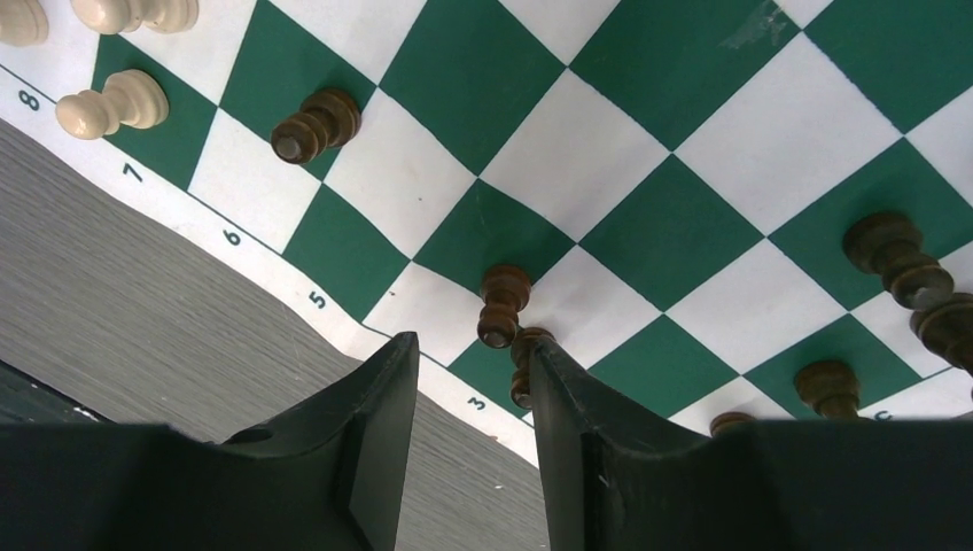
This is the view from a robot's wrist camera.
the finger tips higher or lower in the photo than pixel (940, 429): higher
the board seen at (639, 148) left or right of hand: right
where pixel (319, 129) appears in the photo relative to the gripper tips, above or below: above
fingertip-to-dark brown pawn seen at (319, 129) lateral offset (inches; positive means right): -1.5
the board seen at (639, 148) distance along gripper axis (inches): 1.1
